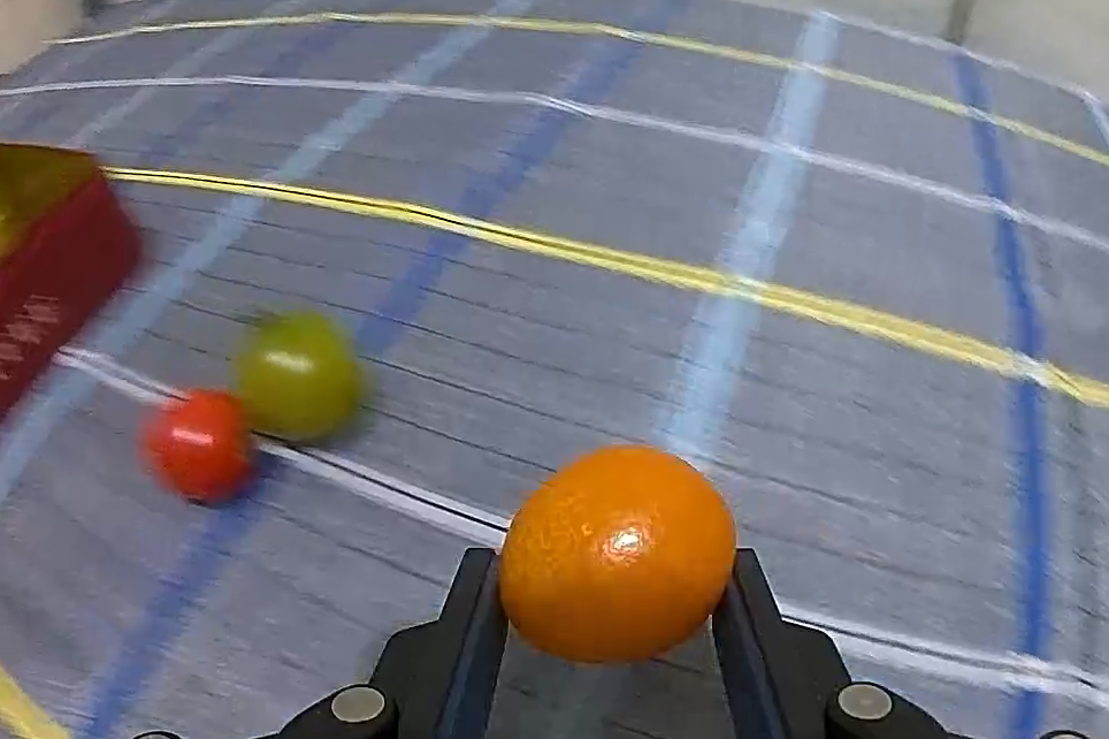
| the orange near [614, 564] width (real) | 37 mm |
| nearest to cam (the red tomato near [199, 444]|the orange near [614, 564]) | the orange |
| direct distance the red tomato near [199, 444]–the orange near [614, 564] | 125 mm |
